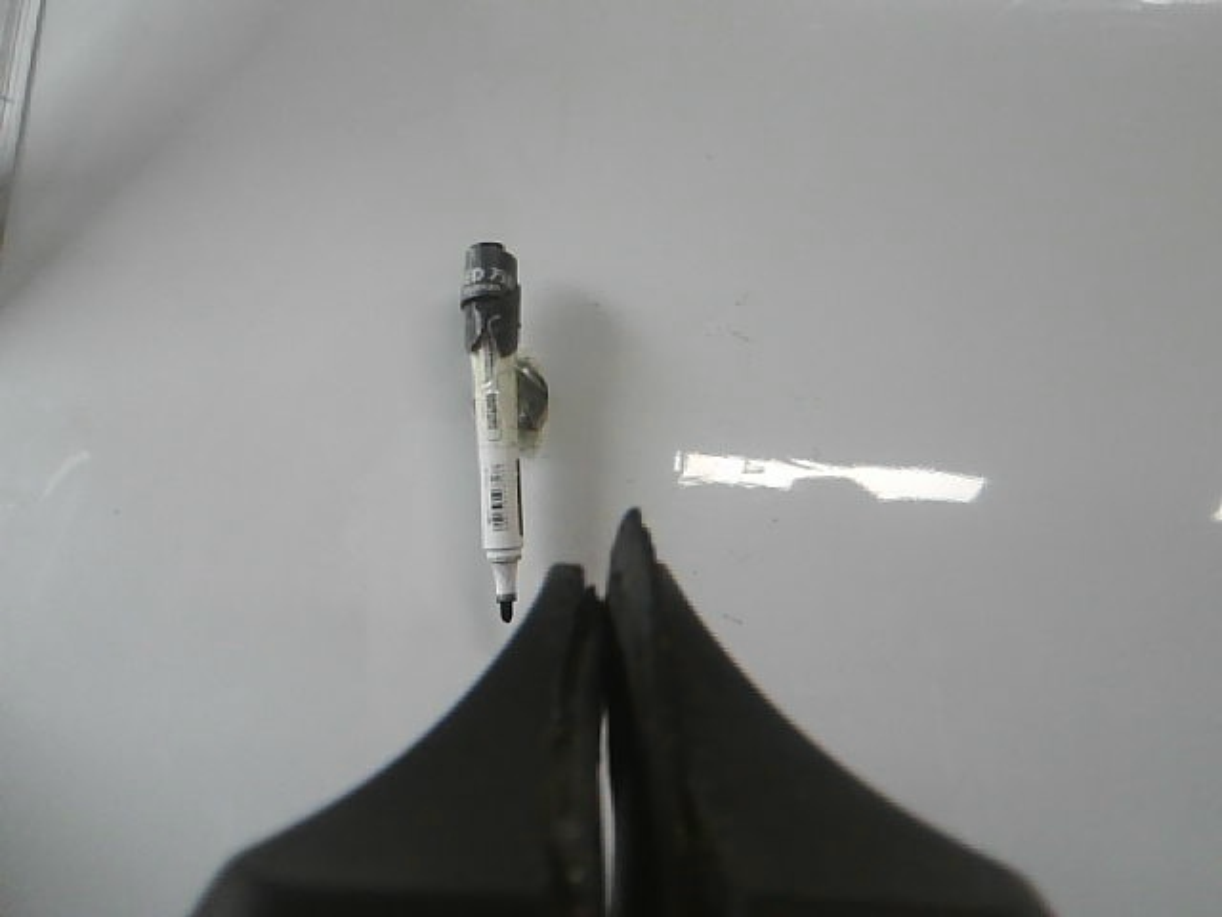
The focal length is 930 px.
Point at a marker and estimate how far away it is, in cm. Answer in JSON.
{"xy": [489, 281], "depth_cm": 33.4}
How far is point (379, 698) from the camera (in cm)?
34.4
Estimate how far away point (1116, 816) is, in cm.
33.8
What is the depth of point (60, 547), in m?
0.35
